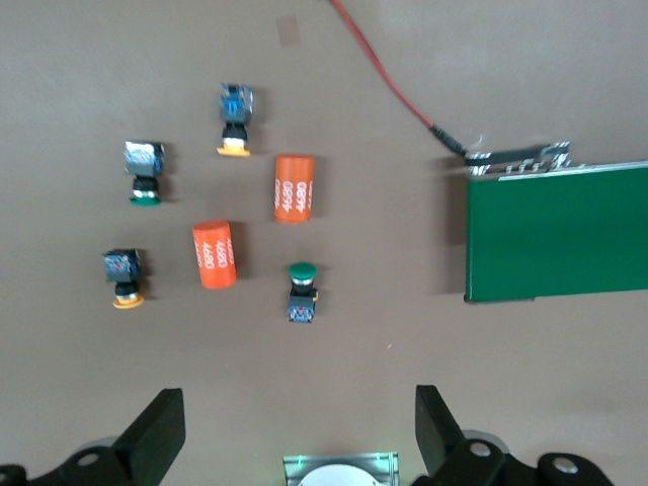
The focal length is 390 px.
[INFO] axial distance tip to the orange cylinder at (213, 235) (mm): 331
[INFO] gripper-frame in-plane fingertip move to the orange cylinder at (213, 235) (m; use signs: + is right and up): (-0.13, 0.05)
